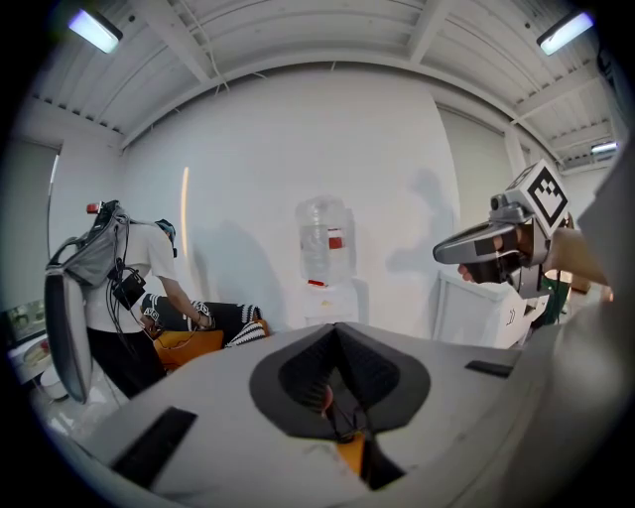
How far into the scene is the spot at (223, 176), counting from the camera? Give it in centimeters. I'd estimate 95.8 cm.
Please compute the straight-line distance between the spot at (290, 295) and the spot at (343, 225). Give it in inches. approx 24.3 in
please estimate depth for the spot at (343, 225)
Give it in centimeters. About 78.1 cm.
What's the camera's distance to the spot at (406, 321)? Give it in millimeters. 1033 mm or so.
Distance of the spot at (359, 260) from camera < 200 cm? Yes
